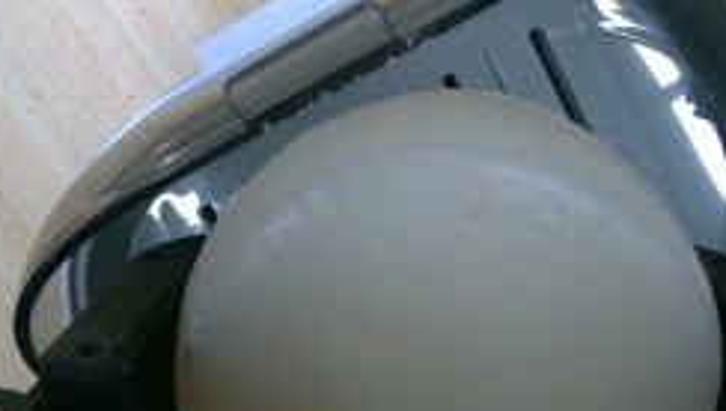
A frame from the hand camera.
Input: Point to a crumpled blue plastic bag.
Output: Not in the image
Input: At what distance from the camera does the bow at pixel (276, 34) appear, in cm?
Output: Not in frame
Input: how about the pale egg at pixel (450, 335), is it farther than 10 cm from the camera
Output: No
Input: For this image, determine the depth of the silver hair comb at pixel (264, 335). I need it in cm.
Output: Not in this picture
